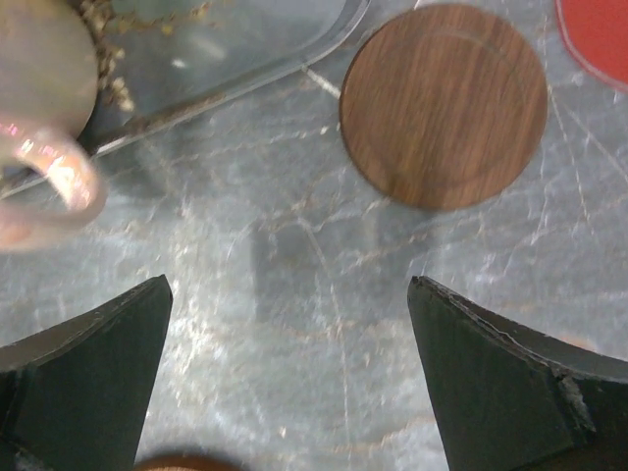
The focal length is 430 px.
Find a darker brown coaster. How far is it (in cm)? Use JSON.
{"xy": [445, 92], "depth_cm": 18.8}
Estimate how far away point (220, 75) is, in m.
0.197
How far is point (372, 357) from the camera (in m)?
0.206
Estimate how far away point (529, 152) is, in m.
0.187
